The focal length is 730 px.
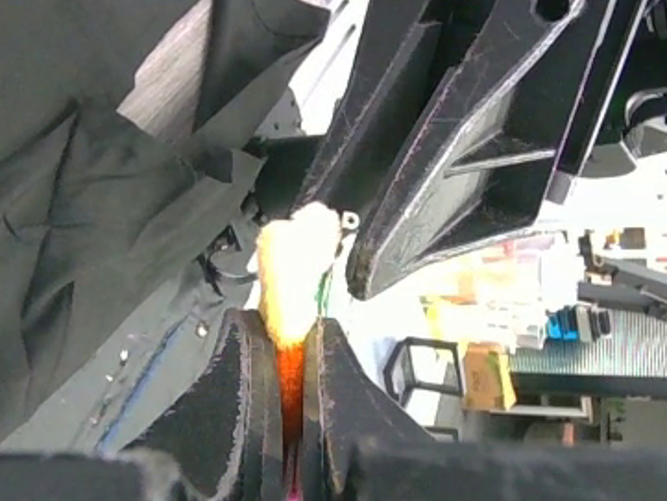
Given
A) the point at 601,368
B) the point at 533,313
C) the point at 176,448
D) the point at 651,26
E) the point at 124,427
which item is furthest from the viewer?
the point at 601,368

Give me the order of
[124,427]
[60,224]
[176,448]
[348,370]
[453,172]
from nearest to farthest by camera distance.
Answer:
[176,448], [348,370], [453,172], [60,224], [124,427]

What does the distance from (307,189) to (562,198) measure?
0.09 m

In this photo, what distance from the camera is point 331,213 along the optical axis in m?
0.16

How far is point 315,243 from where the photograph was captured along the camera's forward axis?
147mm

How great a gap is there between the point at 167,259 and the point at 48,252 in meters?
0.09

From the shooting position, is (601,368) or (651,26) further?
(601,368)

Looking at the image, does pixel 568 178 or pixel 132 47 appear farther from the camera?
pixel 132 47

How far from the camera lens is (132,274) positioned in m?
0.39

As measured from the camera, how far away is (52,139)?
0.35 metres

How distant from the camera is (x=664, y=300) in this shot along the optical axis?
1463 mm

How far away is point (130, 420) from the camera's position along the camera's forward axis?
16.16 inches

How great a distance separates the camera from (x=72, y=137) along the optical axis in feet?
1.18

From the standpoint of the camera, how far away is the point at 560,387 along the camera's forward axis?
4.76 meters

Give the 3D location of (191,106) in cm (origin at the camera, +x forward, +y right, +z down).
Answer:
(48.1, -9.5, -9.7)

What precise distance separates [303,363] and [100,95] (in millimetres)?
313

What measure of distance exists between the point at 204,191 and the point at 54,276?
89 mm

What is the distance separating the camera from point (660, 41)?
0.27 m

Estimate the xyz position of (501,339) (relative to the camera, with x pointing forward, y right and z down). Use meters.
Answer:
(1.000, 0.228, 0.120)

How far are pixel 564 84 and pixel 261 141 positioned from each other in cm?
36.2

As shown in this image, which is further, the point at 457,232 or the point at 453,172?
the point at 457,232

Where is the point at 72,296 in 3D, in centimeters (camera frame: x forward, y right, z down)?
(34.2, -12.5, 2.2)

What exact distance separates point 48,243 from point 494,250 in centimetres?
67.0
